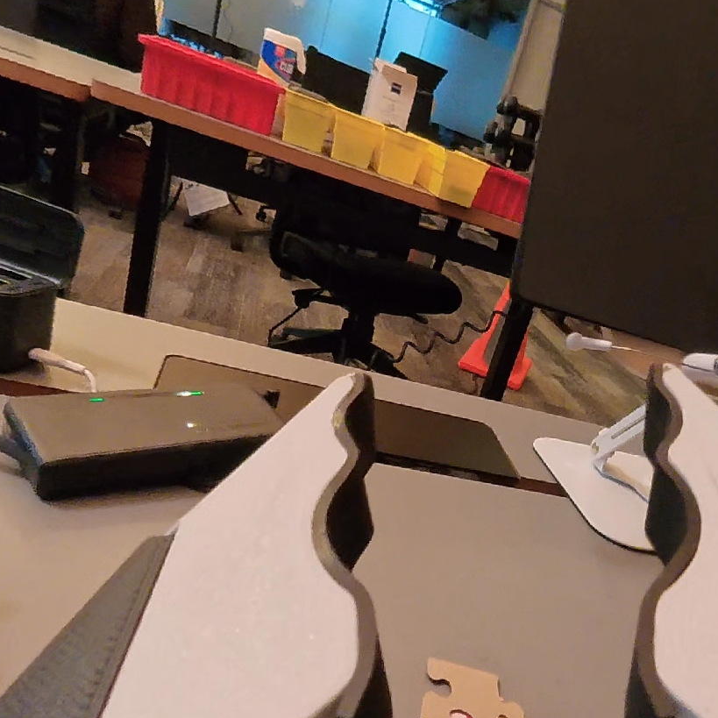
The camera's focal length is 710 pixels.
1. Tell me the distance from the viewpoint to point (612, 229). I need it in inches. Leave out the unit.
15.5
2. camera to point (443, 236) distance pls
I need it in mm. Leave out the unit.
1869
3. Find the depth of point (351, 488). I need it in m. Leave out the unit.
0.103
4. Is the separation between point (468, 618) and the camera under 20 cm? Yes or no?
no
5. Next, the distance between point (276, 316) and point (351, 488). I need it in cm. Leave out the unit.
305.7
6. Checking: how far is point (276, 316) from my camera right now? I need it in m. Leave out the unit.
3.143
